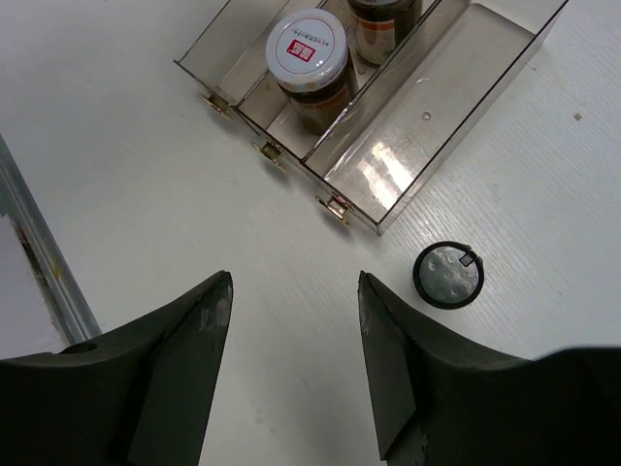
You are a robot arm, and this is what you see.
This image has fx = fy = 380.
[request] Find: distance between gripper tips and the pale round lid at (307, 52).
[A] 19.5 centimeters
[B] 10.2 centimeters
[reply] A
